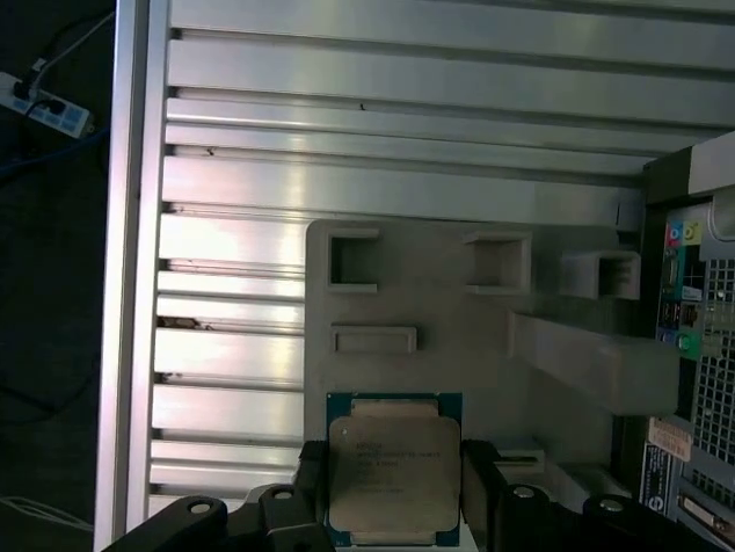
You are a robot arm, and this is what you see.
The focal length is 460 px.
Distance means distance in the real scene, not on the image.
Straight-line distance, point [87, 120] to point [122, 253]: 101.1cm.
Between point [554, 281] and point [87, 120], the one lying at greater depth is point [87, 120].
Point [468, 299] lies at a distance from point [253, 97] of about 20.4cm.
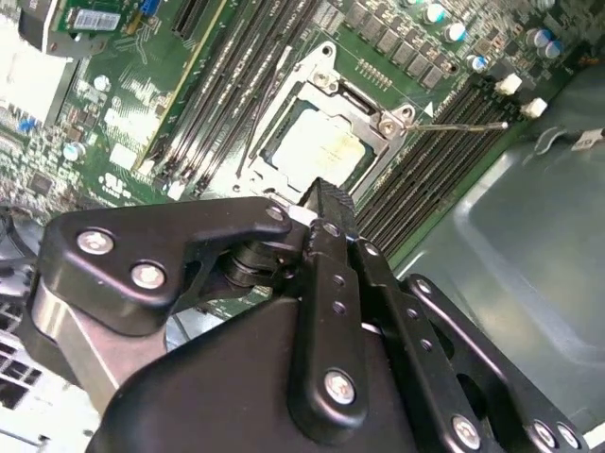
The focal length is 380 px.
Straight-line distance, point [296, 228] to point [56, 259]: 7.4cm.
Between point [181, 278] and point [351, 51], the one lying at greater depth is point [351, 51].
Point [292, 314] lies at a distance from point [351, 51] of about 16.4cm.
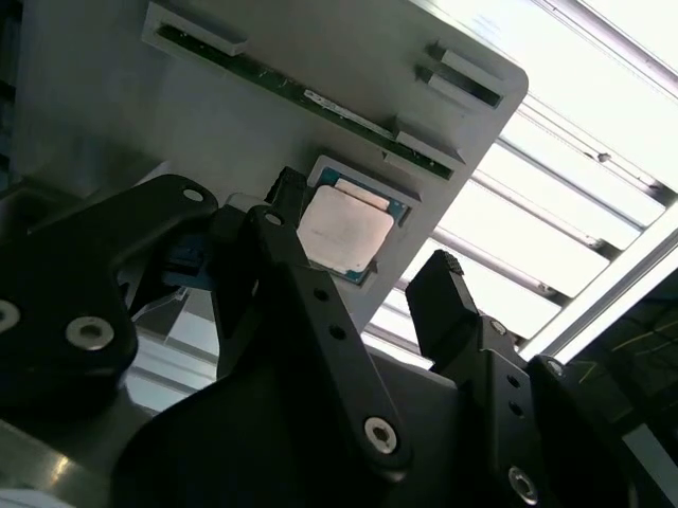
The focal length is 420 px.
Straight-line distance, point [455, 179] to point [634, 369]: 154.6cm.
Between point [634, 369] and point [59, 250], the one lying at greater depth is point [634, 369].
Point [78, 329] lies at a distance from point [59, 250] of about 1.9cm.
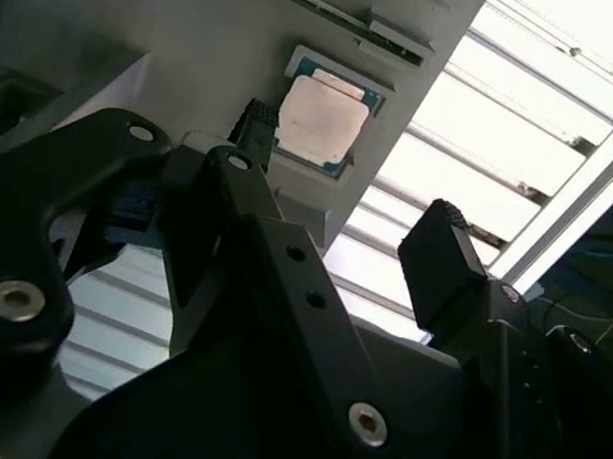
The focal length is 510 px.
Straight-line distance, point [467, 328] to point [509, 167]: 21.4cm.
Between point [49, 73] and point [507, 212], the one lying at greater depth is point [507, 212].
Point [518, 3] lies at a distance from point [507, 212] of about 12.6cm.
